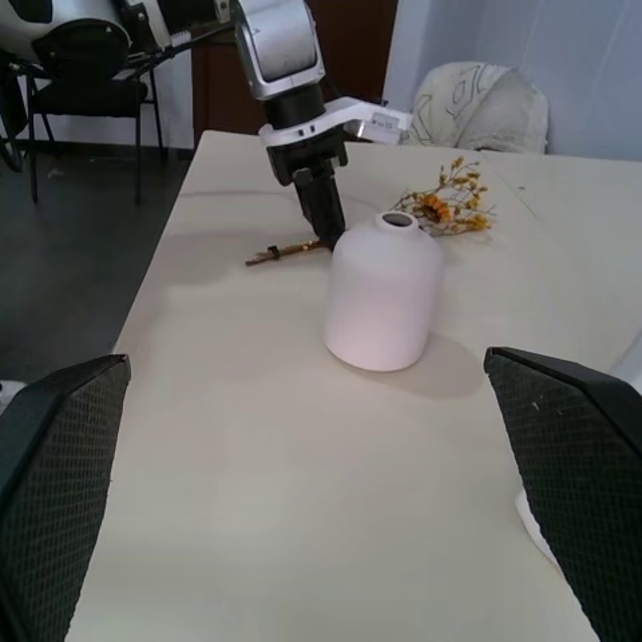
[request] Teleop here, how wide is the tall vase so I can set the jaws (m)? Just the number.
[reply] 0.066
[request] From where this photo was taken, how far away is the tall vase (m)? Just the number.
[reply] 0.310
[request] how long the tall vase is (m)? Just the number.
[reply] 0.100
